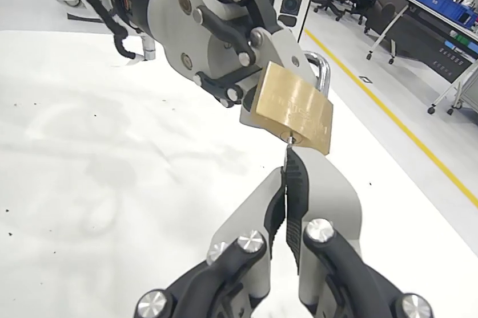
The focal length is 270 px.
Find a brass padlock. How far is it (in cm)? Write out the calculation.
Position in the image: (288, 105)
Opposite edges: (281, 139), (310, 84)
Size in pixels = sqrt((310 - 281)^2 + (139 - 84)^2) = 62 px
Physical size ≈ 3.4 cm
Distance = focal length * physical size / size in pixels = 270 * 3.4 / 62 = 14.8 cm
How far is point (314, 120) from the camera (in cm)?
14.5
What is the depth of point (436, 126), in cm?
248.4
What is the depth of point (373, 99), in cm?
250.3
